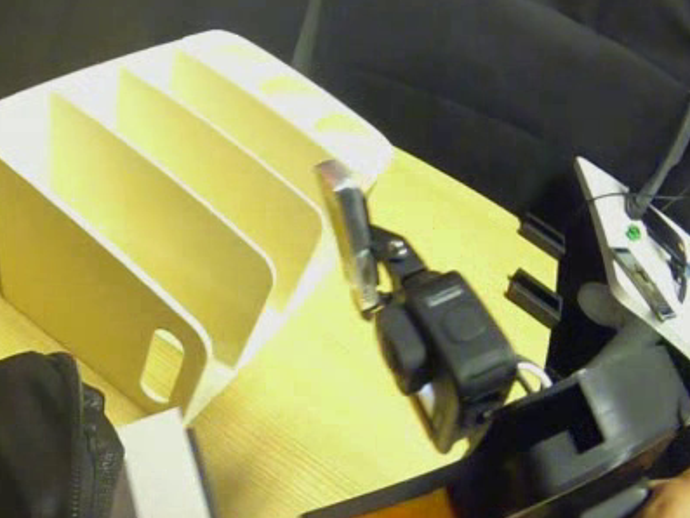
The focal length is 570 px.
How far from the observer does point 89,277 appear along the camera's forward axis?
12.67 inches

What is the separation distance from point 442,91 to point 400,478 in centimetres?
101.0

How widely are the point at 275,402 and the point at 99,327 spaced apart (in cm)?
17.2

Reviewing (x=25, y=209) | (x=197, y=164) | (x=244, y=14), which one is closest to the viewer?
(x=25, y=209)

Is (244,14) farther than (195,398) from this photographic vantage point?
Yes

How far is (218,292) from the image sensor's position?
1.338 feet

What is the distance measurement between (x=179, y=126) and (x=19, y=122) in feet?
0.426

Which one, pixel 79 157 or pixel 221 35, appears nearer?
pixel 79 157

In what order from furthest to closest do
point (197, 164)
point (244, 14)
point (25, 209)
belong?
1. point (244, 14)
2. point (197, 164)
3. point (25, 209)

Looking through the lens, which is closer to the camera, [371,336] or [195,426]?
[195,426]

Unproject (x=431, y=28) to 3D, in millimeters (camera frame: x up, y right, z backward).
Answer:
(559, 261, -1158)

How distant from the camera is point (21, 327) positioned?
1.269 ft

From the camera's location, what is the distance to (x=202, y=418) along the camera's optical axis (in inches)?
16.05

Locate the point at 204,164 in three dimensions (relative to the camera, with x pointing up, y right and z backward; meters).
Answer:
(0.088, -0.110, -0.441)

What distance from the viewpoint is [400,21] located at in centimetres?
108.5

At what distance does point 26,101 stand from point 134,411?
0.913 ft

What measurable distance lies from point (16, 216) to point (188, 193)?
12.0cm

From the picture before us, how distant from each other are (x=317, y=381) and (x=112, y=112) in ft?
1.041

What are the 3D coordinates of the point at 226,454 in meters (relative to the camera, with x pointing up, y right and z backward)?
(-0.168, -0.082, -0.396)

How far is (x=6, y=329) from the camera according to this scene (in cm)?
37.8

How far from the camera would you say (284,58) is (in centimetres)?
97.3

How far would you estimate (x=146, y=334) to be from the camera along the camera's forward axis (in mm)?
329

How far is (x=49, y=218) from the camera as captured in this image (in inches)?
12.05
